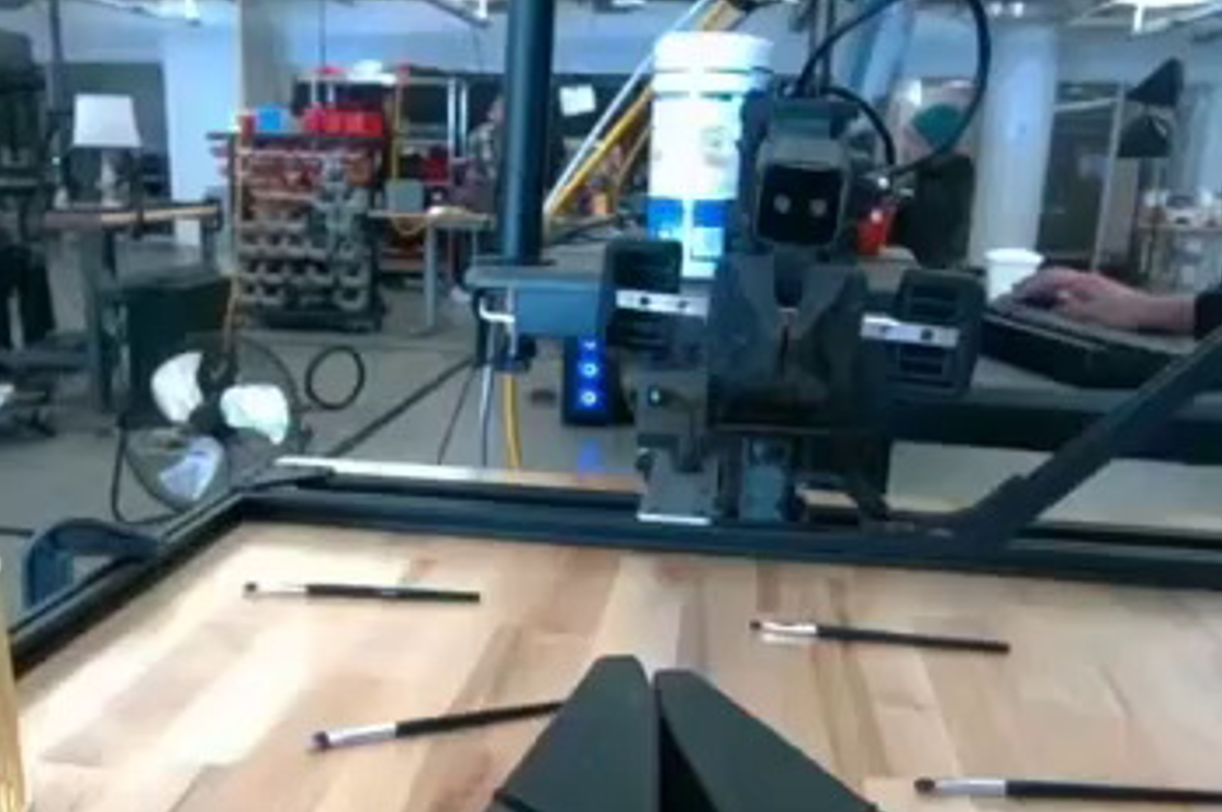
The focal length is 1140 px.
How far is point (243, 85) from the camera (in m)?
3.614
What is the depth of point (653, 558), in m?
0.544
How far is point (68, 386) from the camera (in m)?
3.392
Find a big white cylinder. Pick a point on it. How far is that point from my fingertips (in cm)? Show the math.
Where the fingertips would meet: at (665, 716), depth ≈ 11.0 cm
Big white cylinder: at (709, 64), depth ≈ 54.4 cm
Forward = object depth - fingertip depth = 54.4 - 11.0 = 43.4 cm
Right of the fingertips ≈ 6.2 cm
Down from the fingertips ≈ -23.7 cm
Straight-line distance = √(forward² + right² + down²) = √(43.4² + 6.2² + (-23.7)²) = 49.8 cm
